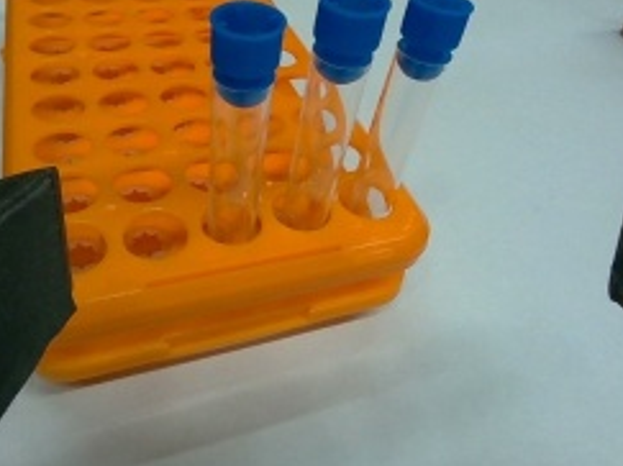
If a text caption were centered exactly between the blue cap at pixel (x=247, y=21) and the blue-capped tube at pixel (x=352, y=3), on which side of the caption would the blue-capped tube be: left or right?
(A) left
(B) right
B
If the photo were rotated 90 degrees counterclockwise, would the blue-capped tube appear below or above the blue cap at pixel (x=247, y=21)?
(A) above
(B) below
A
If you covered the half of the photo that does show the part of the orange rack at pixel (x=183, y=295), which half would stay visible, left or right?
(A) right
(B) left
A
